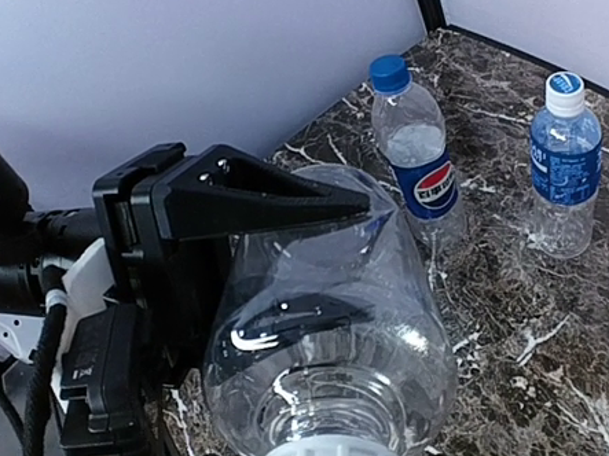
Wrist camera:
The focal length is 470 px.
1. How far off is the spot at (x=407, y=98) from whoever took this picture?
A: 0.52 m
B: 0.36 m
B
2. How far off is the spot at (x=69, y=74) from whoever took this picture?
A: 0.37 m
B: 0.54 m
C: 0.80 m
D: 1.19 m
B
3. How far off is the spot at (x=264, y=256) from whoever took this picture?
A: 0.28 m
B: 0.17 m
B
